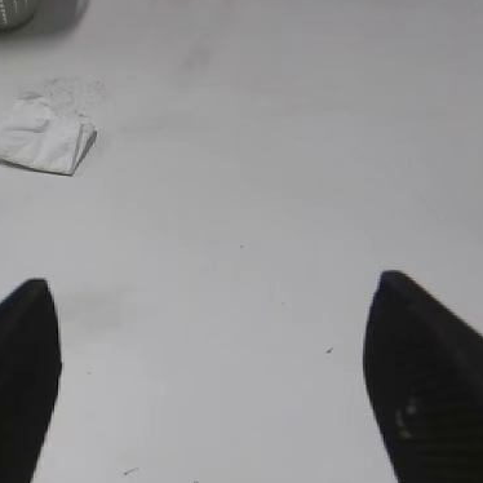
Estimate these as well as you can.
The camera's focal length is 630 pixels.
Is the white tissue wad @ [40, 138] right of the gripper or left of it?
Left.
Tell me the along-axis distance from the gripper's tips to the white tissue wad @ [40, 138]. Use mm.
306 mm.
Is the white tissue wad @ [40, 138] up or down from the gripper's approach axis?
Down.
